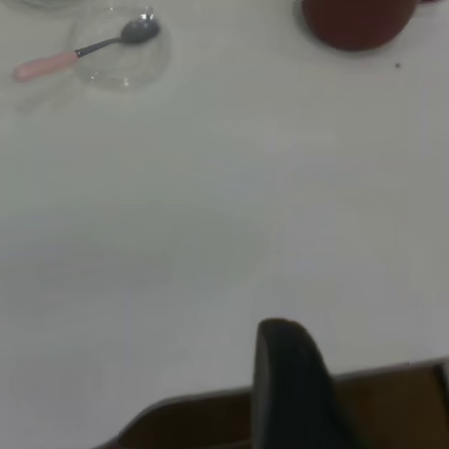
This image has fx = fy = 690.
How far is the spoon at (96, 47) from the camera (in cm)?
60.7
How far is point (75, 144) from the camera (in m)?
0.552
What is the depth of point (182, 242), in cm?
51.8
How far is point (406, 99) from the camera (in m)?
0.581
